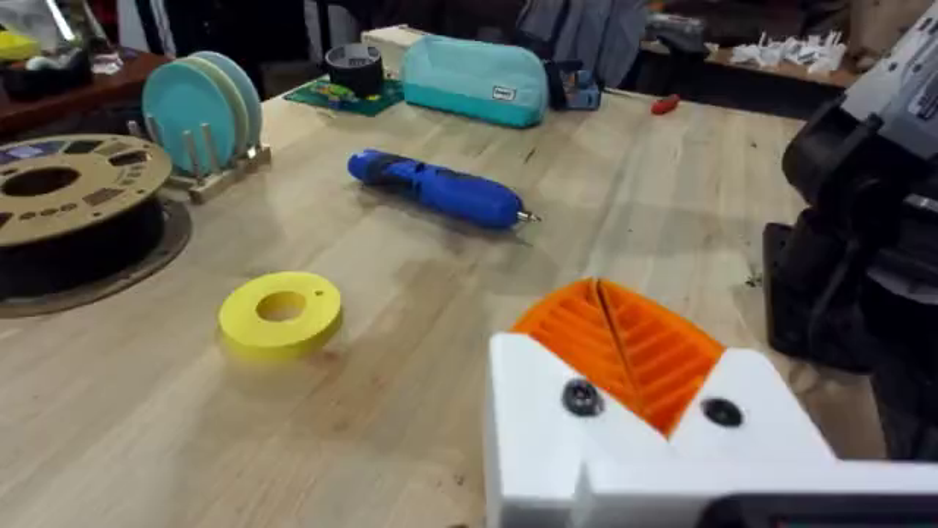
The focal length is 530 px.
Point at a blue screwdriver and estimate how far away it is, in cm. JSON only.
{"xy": [474, 198], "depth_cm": 51.4}
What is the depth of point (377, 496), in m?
0.300
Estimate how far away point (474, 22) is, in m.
1.758
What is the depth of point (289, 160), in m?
0.647
